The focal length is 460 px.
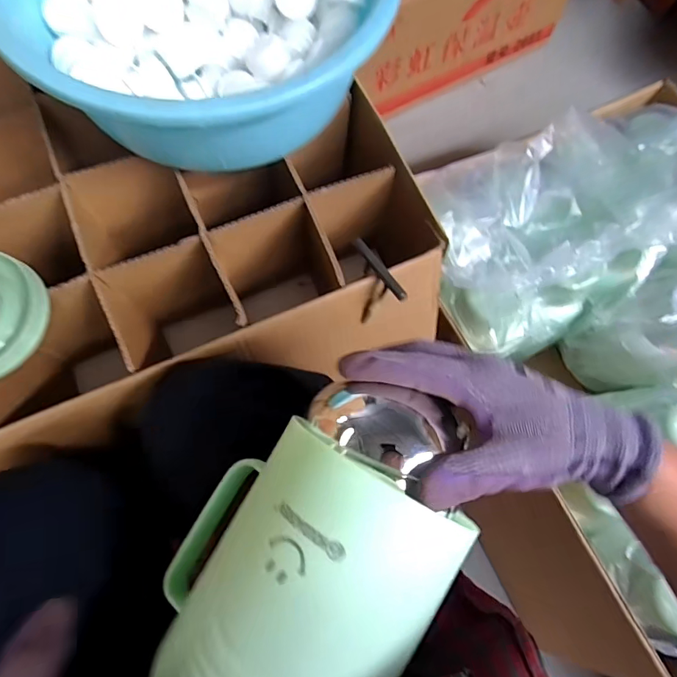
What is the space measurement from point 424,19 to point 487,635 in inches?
39.36

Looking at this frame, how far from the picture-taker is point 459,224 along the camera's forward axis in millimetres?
614

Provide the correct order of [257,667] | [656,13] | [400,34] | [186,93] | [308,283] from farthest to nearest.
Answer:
[656,13], [400,34], [308,283], [186,93], [257,667]

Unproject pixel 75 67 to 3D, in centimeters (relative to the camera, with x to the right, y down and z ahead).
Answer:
(-25.9, -26.8, 45.2)

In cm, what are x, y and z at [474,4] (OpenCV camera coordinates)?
(27.5, -67.4, 92.4)

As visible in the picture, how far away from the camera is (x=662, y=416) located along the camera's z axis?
0.574 m

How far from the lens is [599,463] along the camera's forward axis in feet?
0.833

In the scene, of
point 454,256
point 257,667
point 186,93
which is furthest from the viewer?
point 454,256

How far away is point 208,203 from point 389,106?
1.973 ft

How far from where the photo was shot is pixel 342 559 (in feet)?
0.726

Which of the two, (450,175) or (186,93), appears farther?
(450,175)

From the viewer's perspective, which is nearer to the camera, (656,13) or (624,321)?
(624,321)

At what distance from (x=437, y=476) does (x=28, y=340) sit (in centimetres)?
39.1

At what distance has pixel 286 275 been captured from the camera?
25.16 inches

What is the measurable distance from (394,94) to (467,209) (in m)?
0.509

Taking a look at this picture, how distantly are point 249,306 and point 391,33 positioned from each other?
0.633m

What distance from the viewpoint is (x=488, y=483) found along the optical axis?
23.6 cm

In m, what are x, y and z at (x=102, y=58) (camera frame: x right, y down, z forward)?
(-0.241, -0.285, 0.467)

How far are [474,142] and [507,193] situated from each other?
1.962ft

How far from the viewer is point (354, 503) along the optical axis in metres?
0.227

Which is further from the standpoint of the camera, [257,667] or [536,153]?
[536,153]

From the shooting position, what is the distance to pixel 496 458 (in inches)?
9.46

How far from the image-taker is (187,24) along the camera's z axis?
488 mm
